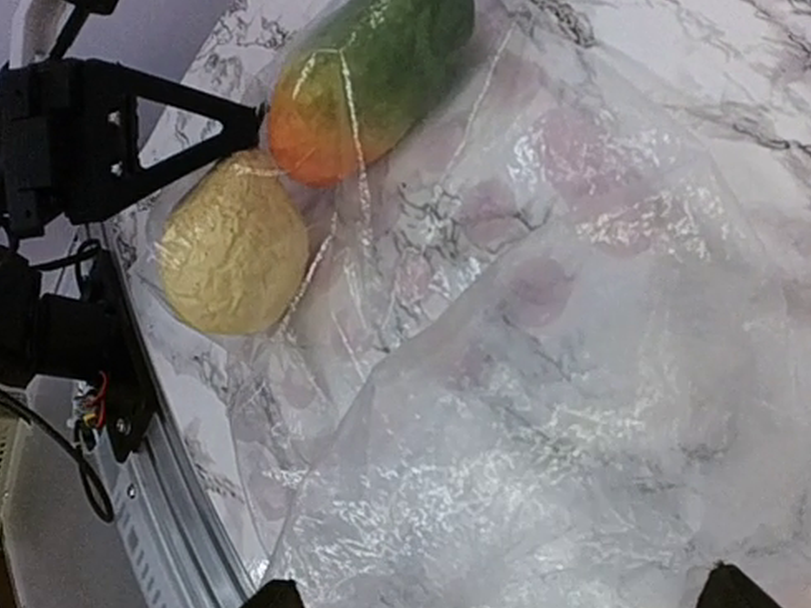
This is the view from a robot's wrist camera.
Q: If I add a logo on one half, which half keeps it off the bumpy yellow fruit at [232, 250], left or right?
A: Right
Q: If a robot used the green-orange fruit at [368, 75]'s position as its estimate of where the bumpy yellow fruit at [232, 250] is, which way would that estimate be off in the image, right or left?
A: Right
